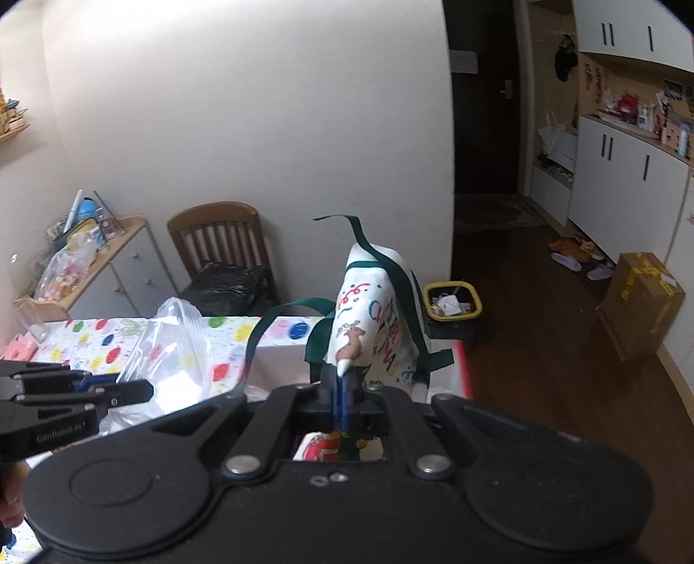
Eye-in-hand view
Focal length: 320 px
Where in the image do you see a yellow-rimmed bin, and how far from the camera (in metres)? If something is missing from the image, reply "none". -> 453,304, 1.30 m
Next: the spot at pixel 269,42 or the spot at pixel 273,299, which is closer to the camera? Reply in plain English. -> Measured from the camera, the closer of the spot at pixel 269,42 and the spot at pixel 273,299 is the spot at pixel 269,42.
